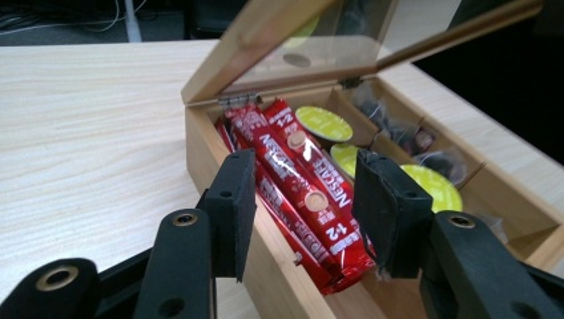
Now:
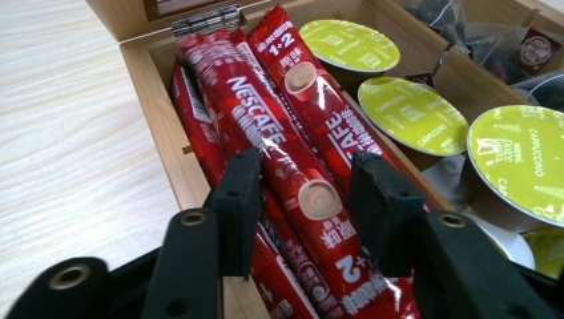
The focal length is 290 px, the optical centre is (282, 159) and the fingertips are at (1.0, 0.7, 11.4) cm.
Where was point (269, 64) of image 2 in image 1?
[278, 130]
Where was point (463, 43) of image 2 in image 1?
[387, 129]
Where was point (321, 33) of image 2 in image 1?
[308, 115]
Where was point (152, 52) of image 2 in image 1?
[208, 114]
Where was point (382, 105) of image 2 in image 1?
[344, 159]
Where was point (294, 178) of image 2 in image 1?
[302, 191]
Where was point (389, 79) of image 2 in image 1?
[347, 145]
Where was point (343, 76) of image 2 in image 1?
[322, 141]
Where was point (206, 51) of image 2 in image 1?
[244, 117]
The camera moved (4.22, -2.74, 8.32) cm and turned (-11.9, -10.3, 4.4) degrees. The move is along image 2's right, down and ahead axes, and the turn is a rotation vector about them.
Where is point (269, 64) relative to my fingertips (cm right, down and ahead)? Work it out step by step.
Match in image 1: (278, 130)
Lens distortion: small
Corrected for the turn = (278, 130) rotated by (11.9, 10.3, -4.4) degrees = (327, 64)
Parallax in x = 327 - 269 = 58 px
Pixels from centre = 327 - 282 = 45 px
Depth = (focal length * move right - pixels from centre * move ahead) / parallax = (290 * 4.22 - 45 * 8.32) / 58 = (1223.8 - 374.4) / 58 = 849.4 / 58 = 14.6 cm
Right of the camera = (x - centre x) * depth / focal length = (269 - 282) * 14.6 / 290 = -0.7 cm
Down from the camera = (y - centre y) * depth / focal length = (64 - 159) * 14.6 / 290 = -4.8 cm
Offset = (right, down, depth) - fingertips = (-0.7, -4.8, 14.6) - (1.0, 0.7, 11.4) = (-1.7, -5.5, 3.2) cm
If I closed now, would that point be between the fingertips? no
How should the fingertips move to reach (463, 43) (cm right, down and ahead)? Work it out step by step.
Match in image 1: (387, 129)
Lens distortion: small, but the point shifts too little to triangulate reliably
Depth: about 18.3 cm
Right of the camera: about 11.6 cm
Down from the camera: about -7.5 cm
Offset = (right, down, depth) - fingertips = (11.6, -7.5, 18.3) - (1.0, 0.7, 11.4) = (10.6, -8.2, 6.9) cm
If I closed now, would that point be between the fingertips? no
